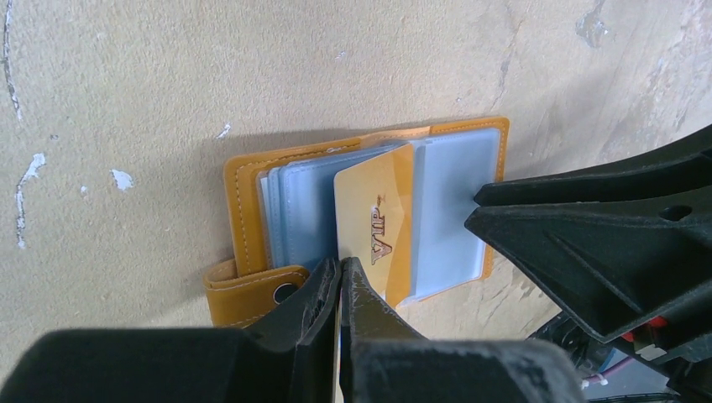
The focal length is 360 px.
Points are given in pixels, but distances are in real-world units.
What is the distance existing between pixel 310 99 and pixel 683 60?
349 mm

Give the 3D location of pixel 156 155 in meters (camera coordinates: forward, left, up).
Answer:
(0.121, 0.069, 0.017)

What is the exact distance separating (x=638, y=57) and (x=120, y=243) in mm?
347

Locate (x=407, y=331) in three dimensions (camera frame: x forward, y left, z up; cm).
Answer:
(7.5, -1.0, -2.6)

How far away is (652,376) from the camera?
35.5 centimetres

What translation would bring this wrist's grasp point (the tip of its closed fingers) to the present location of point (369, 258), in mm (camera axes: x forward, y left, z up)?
(10, -11, 2)

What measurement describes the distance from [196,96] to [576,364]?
1.391 feet

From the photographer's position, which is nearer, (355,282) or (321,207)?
(355,282)

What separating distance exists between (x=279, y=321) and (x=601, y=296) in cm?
15.2

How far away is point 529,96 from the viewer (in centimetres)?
21.4

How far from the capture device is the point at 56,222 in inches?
4.43

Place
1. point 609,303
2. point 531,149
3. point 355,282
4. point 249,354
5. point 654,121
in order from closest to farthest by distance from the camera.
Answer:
point 249,354, point 355,282, point 609,303, point 531,149, point 654,121

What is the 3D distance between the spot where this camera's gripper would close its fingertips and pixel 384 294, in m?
0.039

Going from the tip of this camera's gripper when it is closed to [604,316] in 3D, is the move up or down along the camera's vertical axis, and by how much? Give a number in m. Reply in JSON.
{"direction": "down", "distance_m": 0.026}

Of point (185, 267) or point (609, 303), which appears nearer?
point (185, 267)

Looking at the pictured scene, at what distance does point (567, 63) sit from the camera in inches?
8.80

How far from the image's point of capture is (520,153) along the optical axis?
0.227 meters

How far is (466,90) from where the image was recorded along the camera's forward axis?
0.186 metres

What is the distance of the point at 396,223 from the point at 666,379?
1.184 ft

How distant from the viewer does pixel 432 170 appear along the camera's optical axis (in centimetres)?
17.9

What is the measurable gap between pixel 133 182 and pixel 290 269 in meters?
0.062

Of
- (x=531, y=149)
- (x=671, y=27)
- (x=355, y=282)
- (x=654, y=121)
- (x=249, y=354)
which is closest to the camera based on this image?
(x=249, y=354)

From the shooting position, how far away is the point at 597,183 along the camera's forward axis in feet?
0.551

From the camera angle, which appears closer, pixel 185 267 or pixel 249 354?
pixel 249 354

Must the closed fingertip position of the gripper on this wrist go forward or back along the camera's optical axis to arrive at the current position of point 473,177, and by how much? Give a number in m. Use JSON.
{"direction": "forward", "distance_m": 0.048}

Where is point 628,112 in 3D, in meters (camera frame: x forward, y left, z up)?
(0.286, -0.214, 0.074)

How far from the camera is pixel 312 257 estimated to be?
0.145 meters
